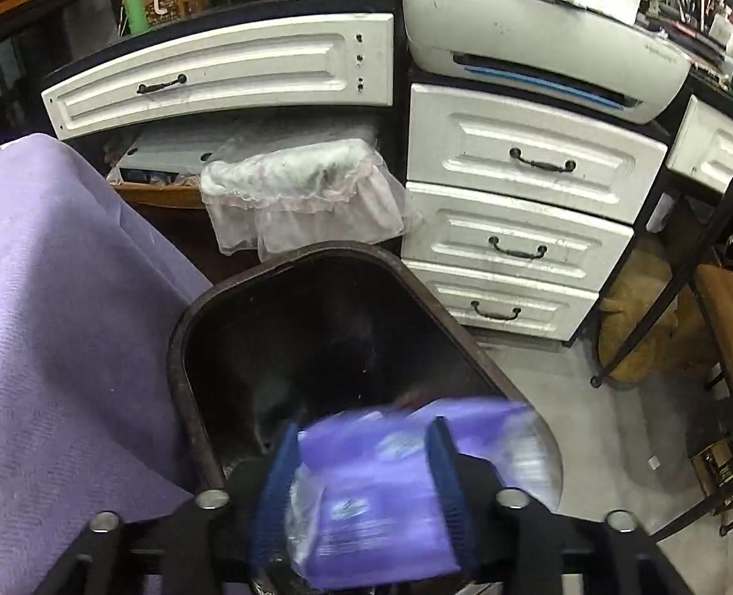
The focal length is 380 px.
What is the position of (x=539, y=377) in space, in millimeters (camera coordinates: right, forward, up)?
(415, 822, -186)

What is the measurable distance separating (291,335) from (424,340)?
14.2cm

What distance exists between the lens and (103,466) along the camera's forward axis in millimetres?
96

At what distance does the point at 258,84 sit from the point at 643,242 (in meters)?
0.94

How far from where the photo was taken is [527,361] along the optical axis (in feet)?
2.80

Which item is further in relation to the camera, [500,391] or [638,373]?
[638,373]

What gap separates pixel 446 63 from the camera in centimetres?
43.9

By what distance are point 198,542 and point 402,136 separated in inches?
23.42

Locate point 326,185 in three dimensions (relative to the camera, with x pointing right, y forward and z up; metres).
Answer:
(-0.064, 0.593, 0.183)

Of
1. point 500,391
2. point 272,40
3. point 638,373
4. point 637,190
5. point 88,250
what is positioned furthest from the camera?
point 638,373

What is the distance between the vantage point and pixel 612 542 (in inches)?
2.13

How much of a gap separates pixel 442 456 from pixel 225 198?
650 mm

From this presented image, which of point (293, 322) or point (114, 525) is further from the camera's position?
point (293, 322)

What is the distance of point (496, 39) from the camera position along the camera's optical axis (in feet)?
1.23

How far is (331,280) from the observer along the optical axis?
352 millimetres

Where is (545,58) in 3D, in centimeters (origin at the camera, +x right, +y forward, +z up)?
(22.7, 37.6, 31.3)

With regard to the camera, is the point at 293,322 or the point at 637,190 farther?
the point at 637,190

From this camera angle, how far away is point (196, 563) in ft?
0.17

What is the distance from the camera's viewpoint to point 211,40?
0.45 meters

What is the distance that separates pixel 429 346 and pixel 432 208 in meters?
0.38

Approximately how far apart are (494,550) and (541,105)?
1.849 feet

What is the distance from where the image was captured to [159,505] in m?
0.12

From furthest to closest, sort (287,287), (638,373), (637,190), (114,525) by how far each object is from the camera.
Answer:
(638,373) → (637,190) → (287,287) → (114,525)
